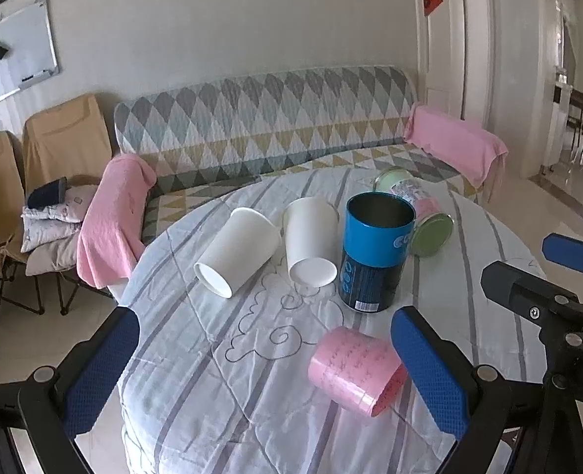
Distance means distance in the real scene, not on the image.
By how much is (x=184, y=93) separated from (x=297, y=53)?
630mm

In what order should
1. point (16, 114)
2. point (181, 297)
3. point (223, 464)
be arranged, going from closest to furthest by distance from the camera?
point (223, 464) < point (181, 297) < point (16, 114)

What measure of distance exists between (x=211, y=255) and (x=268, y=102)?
1194 millimetres

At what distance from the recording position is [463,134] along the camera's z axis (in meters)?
1.237

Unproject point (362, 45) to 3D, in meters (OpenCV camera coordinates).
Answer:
(0.435, -1.089, 1.469)

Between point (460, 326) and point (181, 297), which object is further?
point (181, 297)

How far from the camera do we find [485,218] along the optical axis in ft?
1.369

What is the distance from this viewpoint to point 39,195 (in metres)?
0.969

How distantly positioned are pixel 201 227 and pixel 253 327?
202 millimetres

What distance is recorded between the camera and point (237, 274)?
0.319 metres

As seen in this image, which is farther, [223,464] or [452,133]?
[452,133]

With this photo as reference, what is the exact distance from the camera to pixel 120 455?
0.703m

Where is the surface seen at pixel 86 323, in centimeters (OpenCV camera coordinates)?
(-93.5, 41.8, 113.8)

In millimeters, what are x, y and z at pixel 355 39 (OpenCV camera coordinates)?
(393, -1103, 1437)

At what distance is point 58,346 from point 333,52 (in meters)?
2.047

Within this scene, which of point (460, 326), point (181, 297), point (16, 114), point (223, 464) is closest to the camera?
point (223, 464)

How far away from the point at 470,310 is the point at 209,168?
4.085 feet

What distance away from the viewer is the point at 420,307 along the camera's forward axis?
1.000 feet

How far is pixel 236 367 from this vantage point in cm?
26.0

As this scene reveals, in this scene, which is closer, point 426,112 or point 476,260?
point 476,260

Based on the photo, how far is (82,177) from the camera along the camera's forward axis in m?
1.211

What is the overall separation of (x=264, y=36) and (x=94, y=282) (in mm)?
1344

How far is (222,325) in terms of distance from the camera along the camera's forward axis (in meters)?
0.300
